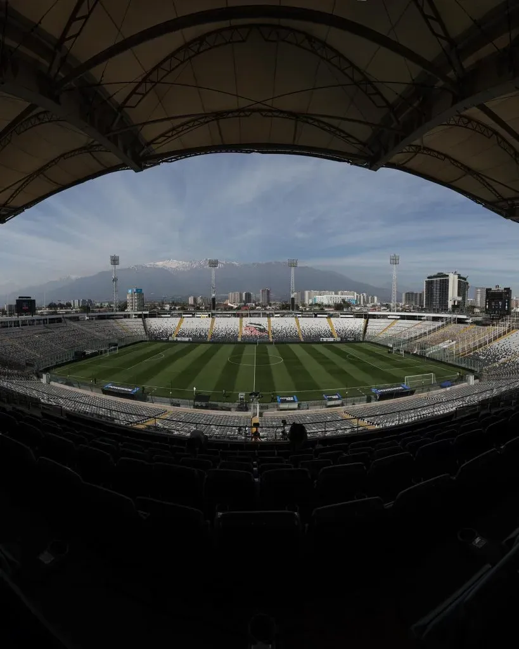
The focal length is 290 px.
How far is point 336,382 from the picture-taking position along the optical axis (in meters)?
31.4

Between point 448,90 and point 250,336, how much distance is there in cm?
5405

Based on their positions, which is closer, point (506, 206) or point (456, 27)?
point (456, 27)

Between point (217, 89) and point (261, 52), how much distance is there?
6.64ft

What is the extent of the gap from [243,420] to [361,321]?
175ft

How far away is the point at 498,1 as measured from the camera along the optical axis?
711 centimetres

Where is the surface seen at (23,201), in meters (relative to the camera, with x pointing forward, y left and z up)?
(16.81, 13.68, 7.13)

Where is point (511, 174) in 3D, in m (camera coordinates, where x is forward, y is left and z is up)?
(13.92, -12.09, 7.18)

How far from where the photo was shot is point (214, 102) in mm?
11273

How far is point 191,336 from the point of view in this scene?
2393 inches

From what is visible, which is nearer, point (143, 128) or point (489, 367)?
point (143, 128)

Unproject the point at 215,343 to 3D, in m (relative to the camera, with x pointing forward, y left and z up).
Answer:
(56.69, 8.53, -3.77)

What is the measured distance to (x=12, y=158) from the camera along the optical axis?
13.0 meters

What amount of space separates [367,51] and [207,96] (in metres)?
5.65

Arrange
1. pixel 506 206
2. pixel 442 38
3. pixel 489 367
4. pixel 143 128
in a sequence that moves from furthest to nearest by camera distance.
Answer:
pixel 489 367 → pixel 506 206 → pixel 143 128 → pixel 442 38

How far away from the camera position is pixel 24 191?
15.8 metres

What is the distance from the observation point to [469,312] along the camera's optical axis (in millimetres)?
62938

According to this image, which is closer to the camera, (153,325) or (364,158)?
(364,158)

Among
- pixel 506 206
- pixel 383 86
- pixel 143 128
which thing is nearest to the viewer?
pixel 383 86

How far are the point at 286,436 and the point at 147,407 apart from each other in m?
14.3

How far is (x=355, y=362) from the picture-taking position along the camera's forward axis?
3997 centimetres

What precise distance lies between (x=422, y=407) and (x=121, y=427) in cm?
1457

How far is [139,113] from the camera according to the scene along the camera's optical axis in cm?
1120
